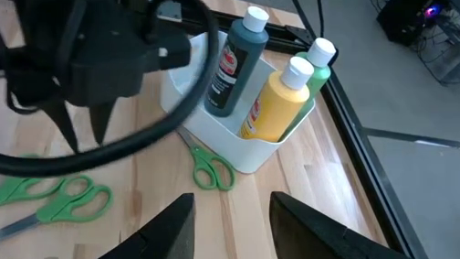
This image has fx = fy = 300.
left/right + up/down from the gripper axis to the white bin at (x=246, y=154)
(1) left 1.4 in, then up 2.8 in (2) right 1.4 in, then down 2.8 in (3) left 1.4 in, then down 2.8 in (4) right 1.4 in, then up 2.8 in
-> 2
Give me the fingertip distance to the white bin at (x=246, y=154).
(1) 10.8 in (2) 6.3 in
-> 1
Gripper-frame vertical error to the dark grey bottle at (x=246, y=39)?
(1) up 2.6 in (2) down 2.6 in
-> 1
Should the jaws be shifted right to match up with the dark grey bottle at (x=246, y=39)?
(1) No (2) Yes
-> 2
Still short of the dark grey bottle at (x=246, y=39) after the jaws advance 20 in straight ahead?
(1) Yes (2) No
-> 2
